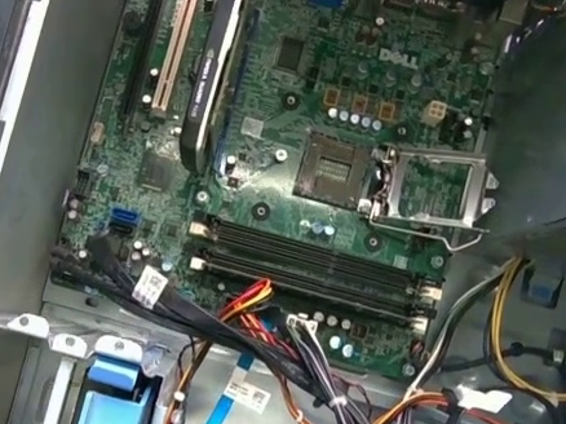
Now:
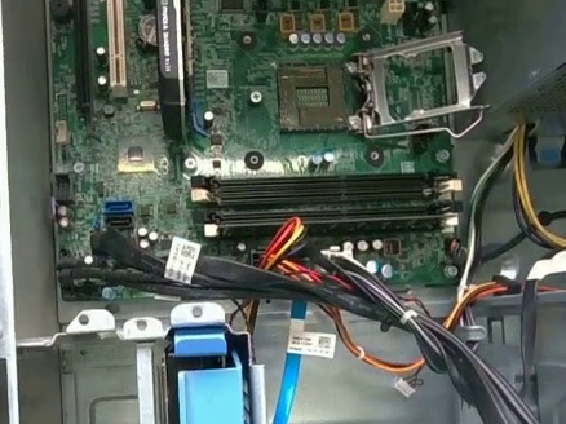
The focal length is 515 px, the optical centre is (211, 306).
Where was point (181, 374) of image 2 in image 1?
[90, 393]
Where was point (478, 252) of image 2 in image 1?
[440, 361]
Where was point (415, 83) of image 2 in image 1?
[434, 186]
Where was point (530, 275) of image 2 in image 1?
[461, 402]
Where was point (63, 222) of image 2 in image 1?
[72, 214]
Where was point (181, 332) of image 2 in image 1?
[101, 359]
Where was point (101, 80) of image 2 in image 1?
[145, 98]
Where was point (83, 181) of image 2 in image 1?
[102, 182]
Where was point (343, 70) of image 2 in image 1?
[369, 154]
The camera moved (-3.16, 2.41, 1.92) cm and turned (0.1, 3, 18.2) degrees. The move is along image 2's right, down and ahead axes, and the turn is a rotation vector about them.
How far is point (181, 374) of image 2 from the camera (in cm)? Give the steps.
Match in image 1: (90, 393)
Lens distortion: small
With the camera's turn undone = (90, 393) rotated by (-0.1, -3, -18.2) degrees = (96, 433)
Shift in x = 96 − 181 = -85 px
Pixels from centre = 96 − 211 = -115 px
Depth = (focal length × move right − pixels from centre × move ahead) / shift = (515 × (-3.16) − (-115) × 1.92) / (-85) = (-1627.4 − (-220.8)) / (-85) = -1406.6 / (-85) = 16.5 cm
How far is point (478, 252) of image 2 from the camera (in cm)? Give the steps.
Match in image 1: (440, 361)
Lens distortion: small
With the camera's turn undone = (440, 361) rotated by (-0.1, -3, -18.2) degrees = (415, 292)
Shift in x = 415 − 478 = -63 px
Pixels from centre = 415 − 211 = 204 px
Depth = (focal length × move right − pixels from centre × move ahead) / shift = (515 × (-3.16) − 204 × 1.92) / (-63) = (-1627.4 − 391.68) / (-63) = -2019.08 / (-63) = 32.0 cm
